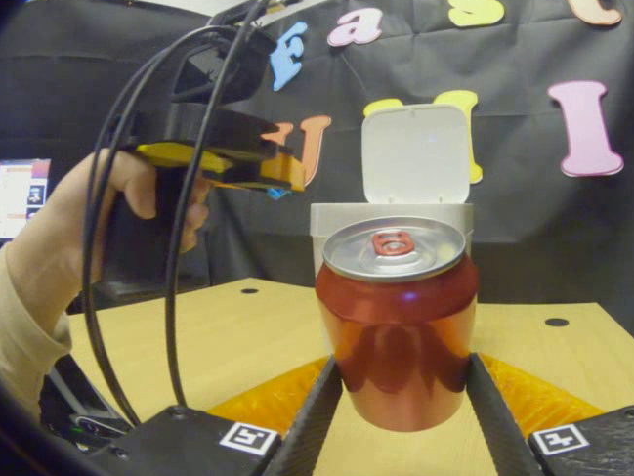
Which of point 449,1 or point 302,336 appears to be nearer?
point 302,336

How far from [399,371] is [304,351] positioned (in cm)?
48.5

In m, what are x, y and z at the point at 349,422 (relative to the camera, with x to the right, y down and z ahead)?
(0.020, 0.263, 0.330)

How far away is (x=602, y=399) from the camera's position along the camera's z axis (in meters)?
0.22

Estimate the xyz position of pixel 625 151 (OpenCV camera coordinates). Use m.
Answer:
(0.695, -0.232, 0.426)

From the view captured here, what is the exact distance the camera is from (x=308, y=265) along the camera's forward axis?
100.9 cm

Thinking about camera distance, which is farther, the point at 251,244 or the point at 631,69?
the point at 251,244

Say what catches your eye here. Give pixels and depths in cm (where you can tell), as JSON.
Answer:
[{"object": "monitor", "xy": [11, 197]}, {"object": "bin", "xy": [328, 222], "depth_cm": 37.9}, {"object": "red pop can", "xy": [399, 328], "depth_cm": 9.6}, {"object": "wooden table", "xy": [250, 340], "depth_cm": 60.1}]

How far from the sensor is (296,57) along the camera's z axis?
105.6 centimetres

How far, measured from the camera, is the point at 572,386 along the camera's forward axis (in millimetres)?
278

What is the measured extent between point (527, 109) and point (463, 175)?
417mm

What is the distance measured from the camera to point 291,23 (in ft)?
3.56

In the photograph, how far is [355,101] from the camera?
2.978ft

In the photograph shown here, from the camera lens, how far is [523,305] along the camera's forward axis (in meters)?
0.63

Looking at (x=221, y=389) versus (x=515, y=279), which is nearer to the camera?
(x=221, y=389)

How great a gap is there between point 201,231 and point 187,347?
2.515 ft

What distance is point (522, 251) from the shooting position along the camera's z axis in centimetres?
63.5

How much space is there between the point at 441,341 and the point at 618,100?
0.85 metres
